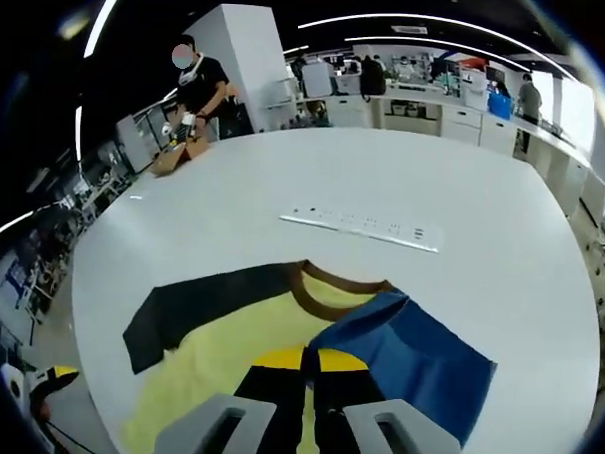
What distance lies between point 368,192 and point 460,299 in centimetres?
27.7

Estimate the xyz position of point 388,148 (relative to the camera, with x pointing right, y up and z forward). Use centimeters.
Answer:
(26.2, 24.8, 58.7)

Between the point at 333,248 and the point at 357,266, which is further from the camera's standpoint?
the point at 333,248

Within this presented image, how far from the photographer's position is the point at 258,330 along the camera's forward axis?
23.8 centimetres

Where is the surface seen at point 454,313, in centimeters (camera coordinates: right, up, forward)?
(18.9, -10.2, 19.6)

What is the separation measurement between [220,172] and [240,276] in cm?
52.2

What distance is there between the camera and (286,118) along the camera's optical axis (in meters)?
2.486

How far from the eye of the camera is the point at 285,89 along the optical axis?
6.504 ft

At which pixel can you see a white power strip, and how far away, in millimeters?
[363,226], 346 millimeters

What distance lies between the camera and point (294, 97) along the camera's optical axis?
80.26 inches

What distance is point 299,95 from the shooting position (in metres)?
2.024

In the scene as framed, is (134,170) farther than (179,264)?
Yes

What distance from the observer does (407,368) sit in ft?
0.533

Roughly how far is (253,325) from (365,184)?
35.9 centimetres

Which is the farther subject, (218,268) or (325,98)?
(325,98)

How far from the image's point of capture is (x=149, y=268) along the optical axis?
388 millimetres

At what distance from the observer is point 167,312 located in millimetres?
284

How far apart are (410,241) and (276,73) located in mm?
2981
